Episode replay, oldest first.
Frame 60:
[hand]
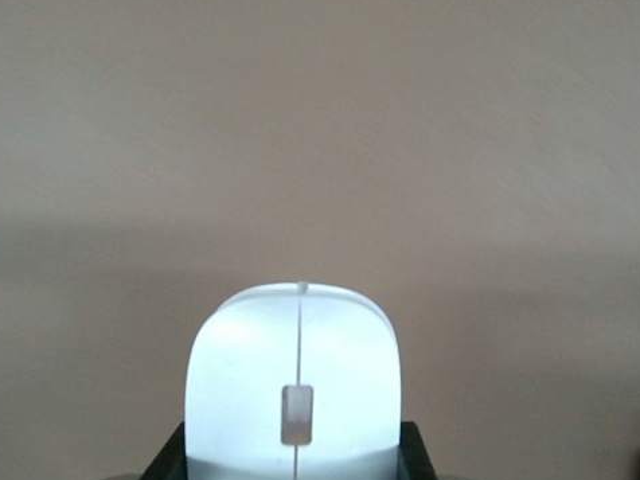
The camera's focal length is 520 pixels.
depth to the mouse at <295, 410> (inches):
5.0
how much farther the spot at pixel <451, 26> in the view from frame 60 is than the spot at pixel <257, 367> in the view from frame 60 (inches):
4.8
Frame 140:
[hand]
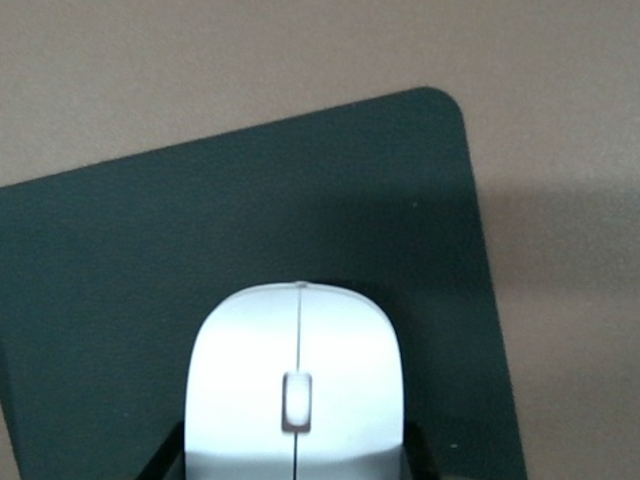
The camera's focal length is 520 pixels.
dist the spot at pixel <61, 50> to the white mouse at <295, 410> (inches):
5.1
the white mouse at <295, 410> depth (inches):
5.2
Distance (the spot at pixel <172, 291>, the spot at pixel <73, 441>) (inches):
2.4
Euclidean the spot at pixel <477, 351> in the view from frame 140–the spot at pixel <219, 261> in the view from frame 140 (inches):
3.3
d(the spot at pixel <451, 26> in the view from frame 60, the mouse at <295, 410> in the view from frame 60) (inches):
7.8
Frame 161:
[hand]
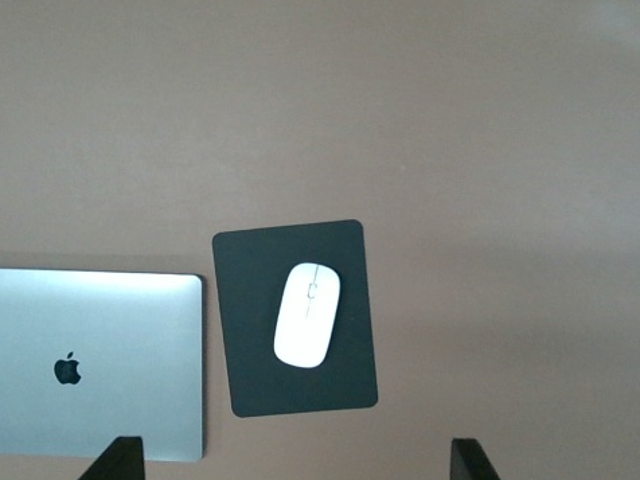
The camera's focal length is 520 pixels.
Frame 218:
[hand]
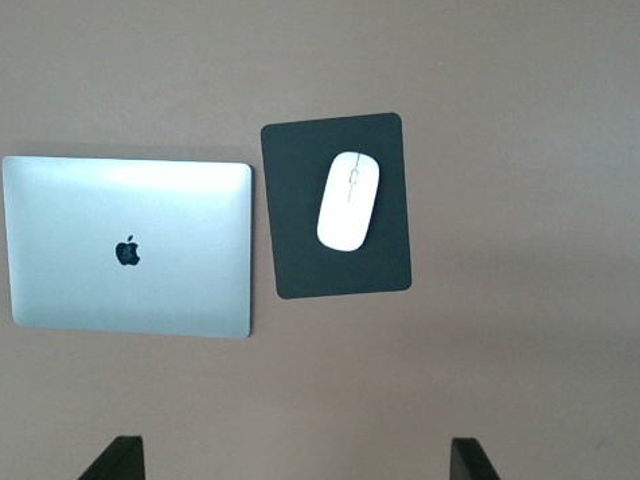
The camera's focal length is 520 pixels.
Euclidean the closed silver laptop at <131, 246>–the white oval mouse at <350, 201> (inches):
10.7
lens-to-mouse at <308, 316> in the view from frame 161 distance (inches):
21.4
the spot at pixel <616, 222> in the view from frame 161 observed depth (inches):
21.7
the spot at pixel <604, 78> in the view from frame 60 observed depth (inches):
9.6
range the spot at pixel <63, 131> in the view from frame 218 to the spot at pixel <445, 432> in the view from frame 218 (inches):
23.5
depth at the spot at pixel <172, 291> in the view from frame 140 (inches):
6.4
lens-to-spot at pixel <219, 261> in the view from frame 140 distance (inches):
6.3
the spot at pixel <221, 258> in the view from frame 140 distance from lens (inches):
6.3
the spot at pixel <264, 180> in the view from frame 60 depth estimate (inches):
10.2
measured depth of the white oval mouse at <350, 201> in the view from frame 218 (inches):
23.5
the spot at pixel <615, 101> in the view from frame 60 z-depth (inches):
9.6
